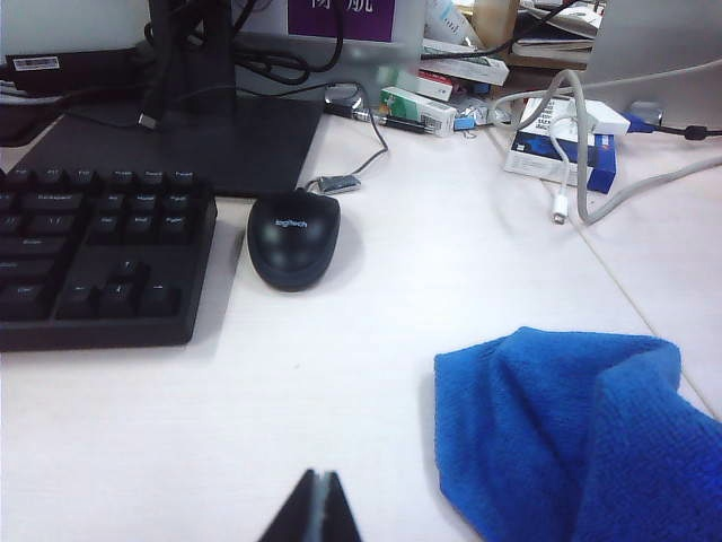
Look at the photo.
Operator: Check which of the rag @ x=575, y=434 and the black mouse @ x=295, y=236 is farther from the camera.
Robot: The black mouse
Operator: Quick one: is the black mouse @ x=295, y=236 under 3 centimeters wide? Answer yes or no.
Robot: No
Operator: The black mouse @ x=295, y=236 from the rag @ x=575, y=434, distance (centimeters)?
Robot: Approximately 19.3 centimeters
